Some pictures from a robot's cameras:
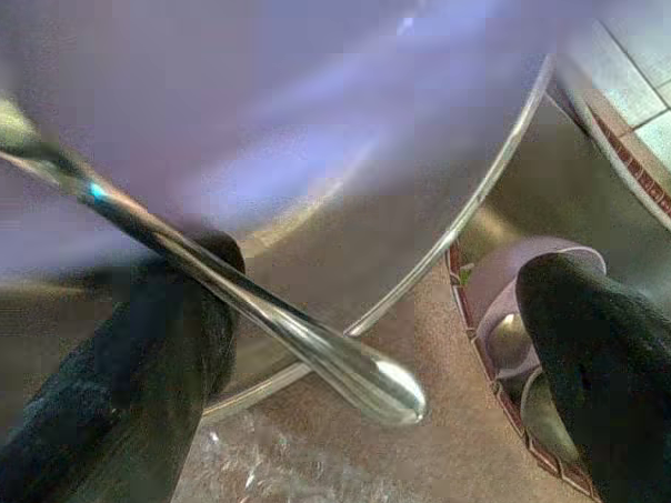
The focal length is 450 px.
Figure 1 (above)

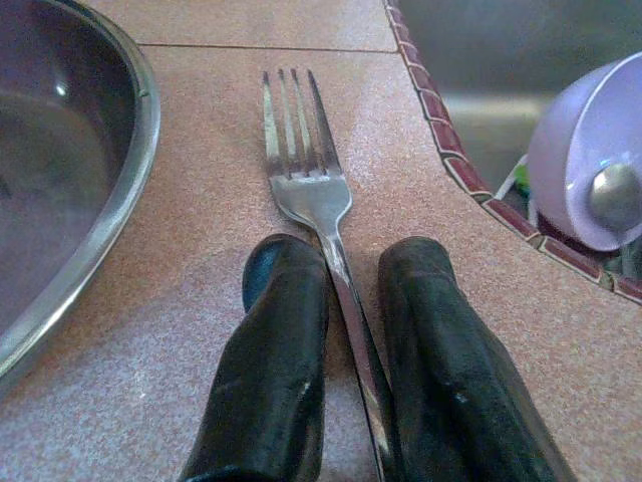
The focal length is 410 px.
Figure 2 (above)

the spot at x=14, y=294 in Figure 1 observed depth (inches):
3
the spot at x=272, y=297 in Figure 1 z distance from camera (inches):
3
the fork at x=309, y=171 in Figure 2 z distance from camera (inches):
5
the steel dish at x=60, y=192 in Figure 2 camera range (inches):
5
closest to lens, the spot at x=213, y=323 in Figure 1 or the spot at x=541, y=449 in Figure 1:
spot at x=213, y=323 in Figure 1
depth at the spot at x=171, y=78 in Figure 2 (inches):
6
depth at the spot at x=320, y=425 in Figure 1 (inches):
5
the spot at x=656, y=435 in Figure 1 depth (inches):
2
